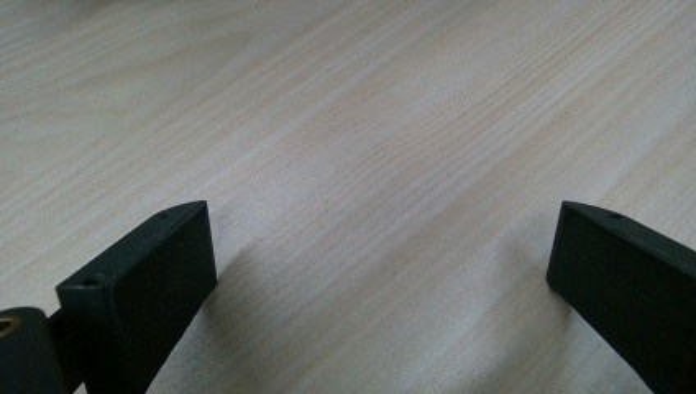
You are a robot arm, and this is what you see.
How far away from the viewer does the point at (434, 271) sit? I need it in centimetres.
The camera is 15.5 cm from the point at (434, 271).
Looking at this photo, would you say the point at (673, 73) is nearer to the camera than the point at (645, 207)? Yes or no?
no
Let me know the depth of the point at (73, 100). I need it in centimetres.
I'd say 20.7 cm.
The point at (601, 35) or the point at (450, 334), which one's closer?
The point at (450, 334).
